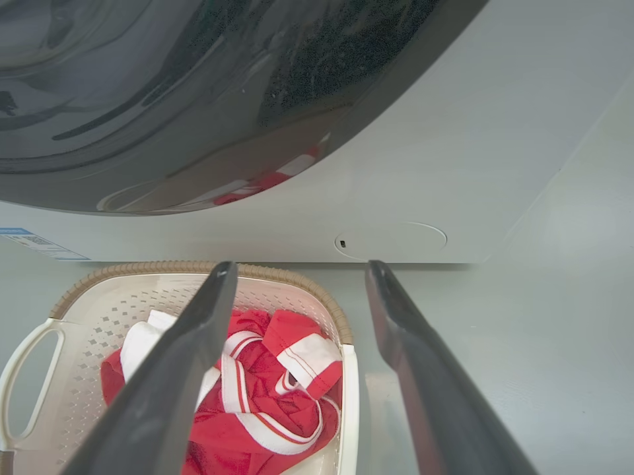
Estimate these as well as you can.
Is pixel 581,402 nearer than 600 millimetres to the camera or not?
yes

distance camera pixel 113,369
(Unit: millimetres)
around 293 millimetres

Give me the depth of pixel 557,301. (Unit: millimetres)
around 345 millimetres

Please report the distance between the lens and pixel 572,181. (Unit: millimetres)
around 405 millimetres

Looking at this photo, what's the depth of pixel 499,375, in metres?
around 0.325 metres

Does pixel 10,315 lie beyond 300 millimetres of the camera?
yes

